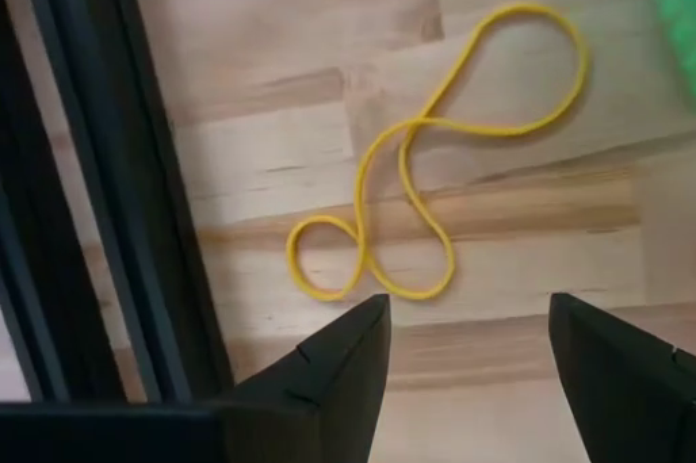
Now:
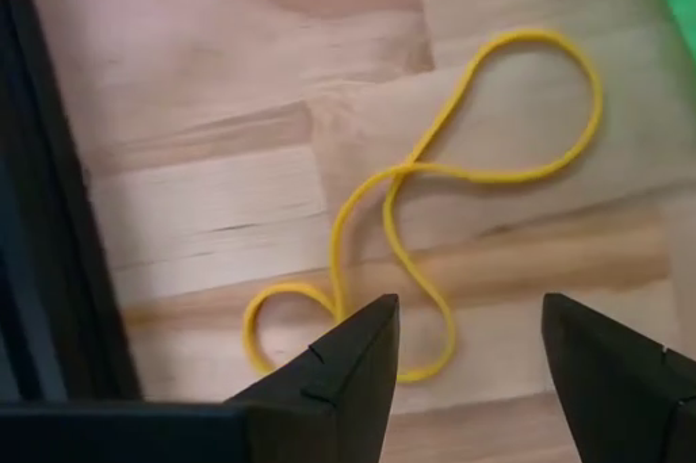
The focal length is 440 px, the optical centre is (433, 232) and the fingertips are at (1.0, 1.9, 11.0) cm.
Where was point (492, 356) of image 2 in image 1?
[487, 283]
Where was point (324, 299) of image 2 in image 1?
[349, 229]
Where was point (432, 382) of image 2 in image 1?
[434, 301]
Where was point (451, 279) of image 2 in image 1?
[452, 217]
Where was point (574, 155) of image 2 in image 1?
[560, 113]
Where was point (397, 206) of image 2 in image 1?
[410, 154]
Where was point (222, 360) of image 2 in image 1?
[273, 275]
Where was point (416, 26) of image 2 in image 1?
[430, 1]
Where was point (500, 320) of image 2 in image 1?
[493, 253]
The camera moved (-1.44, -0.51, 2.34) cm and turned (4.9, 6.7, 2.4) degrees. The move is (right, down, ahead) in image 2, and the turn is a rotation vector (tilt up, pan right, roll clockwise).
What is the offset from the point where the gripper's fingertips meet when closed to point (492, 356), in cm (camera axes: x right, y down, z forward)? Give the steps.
Match in image 1: (487, 283)
Lens distortion: small
Corrected for the turn = (487, 283) rotated by (-4.9, -6.7, -2.4) degrees = (439, 320)
Parallax in x = 439 - 492 = -53 px
Pixels from centre = 439 - 433 = 6 px
Depth = (focal length * move right - pixels from centre * move ahead) / parallax = (440 * (-1.44) - 6 * 2.34) / (-53) = (-633.6 - 14.04) / (-53) = -647.64 / (-53) = 12.2 cm
Right of the camera = (x - centre x) * depth / focal length = (492 - 433) * 12.2 / 440 = 1.6 cm
Down from the camera = (y - centre y) * depth / focal length = (356 - 232) * 12.2 / 440 = 3.4 cm
From the fingertips = (right, down, depth) - fingertips = (1.6, 3.4, 12.2) - (1.0, 1.9, 11.0) = (0.6, 1.5, 1.2) cm
Would closing now pinch that exact spot? no
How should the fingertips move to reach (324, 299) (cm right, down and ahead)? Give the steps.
Match in image 1: (349, 229)
Lens distortion: small
Corrected for the turn = (349, 229) rotated by (-4.9, -6.7, -2.4) degrees = (295, 272)
Parallax in x = 295 - 324 = -29 px
Pixels from centre = 295 - 433 = -138 px
Depth = (focal length * move right - pixels from centre * move ahead) / parallax = (440 * (-1.44) - (-138) * 2.34) / (-29) = (-633.6 - (-322.92)) / (-29) = -310.68 / (-29) = 10.7 cm
Right of the camera = (x - centre x) * depth / focal length = (324 - 433) * 10.7 / 440 = -2.7 cm
Down from the camera = (y - centre y) * depth / focal length = (299 - 232) * 10.7 / 440 = 1.6 cm
From the fingertips = (right, down, depth) - fingertips = (-2.7, 1.6, 10.7) - (1.0, 1.9, 11.0) = (-3.7, -0.3, -0.3) cm
Would closing now pinch that exact spot? maybe
